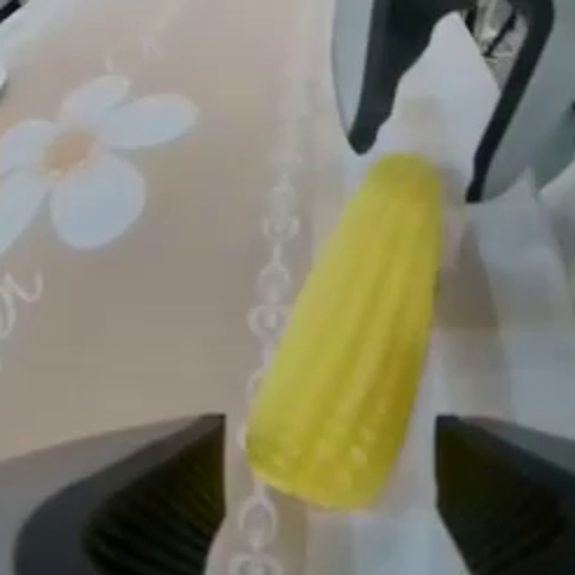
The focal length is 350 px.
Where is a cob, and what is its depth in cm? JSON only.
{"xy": [326, 426], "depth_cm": 9.1}
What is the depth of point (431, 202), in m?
0.147
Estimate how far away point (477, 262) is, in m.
0.172
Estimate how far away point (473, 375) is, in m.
0.141
